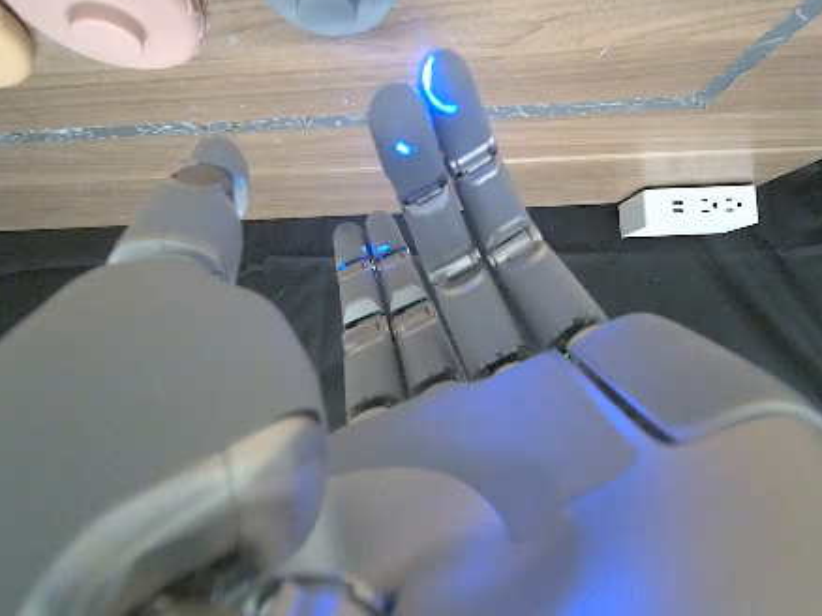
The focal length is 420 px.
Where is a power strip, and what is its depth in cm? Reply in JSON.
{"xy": [674, 211], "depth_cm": 50.6}
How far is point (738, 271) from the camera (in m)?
0.549
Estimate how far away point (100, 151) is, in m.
0.348
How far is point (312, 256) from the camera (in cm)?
56.4
